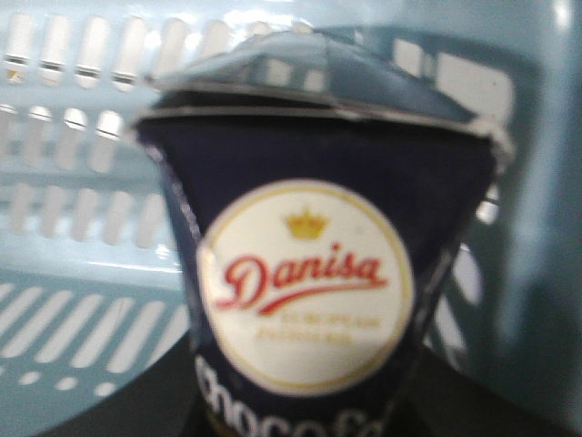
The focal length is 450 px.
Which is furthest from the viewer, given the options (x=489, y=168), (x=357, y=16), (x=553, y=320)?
(x=357, y=16)

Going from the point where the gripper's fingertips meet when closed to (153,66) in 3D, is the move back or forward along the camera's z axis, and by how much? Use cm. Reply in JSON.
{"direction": "forward", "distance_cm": 8.4}

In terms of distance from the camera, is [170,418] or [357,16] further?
[357,16]

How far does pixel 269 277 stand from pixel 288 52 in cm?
12.1

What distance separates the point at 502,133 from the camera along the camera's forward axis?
117 millimetres

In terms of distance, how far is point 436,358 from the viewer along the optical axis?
0.081m

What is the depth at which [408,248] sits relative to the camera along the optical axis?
61 millimetres

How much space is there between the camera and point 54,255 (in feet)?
0.801

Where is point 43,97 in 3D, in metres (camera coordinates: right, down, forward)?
(-0.119, -0.051, 0.219)

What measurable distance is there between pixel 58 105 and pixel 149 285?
0.326 feet

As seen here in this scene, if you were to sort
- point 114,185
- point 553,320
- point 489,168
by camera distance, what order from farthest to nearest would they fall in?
point 114,185
point 553,320
point 489,168

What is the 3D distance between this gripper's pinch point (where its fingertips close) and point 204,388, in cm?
5.3

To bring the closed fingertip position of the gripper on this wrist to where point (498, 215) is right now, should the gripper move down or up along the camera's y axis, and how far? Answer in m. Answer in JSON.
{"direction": "up", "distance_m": 0.027}

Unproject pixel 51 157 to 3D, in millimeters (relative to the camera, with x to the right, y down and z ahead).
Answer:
(-120, -23, 230)

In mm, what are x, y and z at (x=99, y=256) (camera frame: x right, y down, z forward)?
(-100, 28, 240)

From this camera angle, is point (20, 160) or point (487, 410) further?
point (20, 160)

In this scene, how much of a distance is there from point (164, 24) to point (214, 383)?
6.74 inches

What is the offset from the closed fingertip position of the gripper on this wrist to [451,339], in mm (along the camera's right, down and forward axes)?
(49, 11, 17)

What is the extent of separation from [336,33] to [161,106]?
141 mm

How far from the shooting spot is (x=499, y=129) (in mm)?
117

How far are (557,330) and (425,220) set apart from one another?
2.71 inches

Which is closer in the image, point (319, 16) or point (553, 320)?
point (553, 320)

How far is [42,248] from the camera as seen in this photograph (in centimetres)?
24.4

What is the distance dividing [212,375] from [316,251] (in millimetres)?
27

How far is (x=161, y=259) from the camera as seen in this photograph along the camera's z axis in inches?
9.23

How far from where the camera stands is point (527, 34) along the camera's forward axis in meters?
0.109

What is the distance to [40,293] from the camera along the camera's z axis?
0.778 feet
